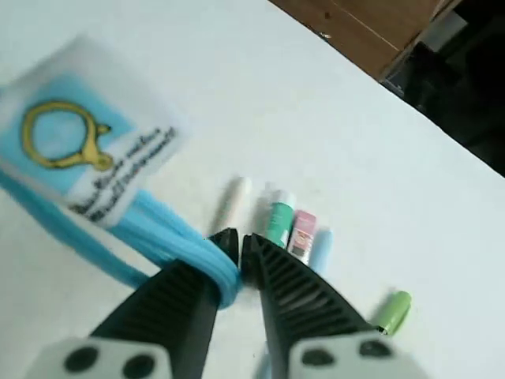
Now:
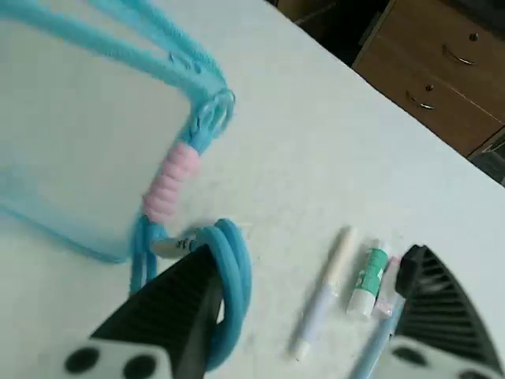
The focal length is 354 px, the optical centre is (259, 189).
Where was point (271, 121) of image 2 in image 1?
[116, 34]
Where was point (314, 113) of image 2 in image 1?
[184, 24]
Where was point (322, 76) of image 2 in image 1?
out of view
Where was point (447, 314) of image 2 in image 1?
on the gripper
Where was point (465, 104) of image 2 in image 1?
[363, 32]
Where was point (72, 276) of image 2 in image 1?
out of view
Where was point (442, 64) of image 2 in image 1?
out of view
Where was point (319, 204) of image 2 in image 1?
[199, 151]
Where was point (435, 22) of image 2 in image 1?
out of view
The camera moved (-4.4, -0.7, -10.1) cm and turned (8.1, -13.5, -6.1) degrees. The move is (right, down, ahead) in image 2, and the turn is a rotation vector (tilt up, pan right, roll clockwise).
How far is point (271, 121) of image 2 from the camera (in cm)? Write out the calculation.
In image 1: (116, 34)
Lens distortion: small
With the camera's turn undone = (116, 34) rotated by (-8.1, 13.5, 6.1) degrees = (223, 89)
Parallax in x = 223 − 271 = -48 px
Pixels from centre = 223 − 259 = -36 px
Depth = (focal length × move right − pixels from centre × move ahead) ÷ parallax = (354 × (-4.4) − (-36) × (-10.1)) ÷ (-48) = (-1557.6 − 363.6) ÷ (-48) = -1921.2 ÷ (-48) = 40.0 cm
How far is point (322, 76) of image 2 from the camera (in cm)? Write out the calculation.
In image 1: out of view, so can't triangulate
Estimated depth ≈ 47.6 cm
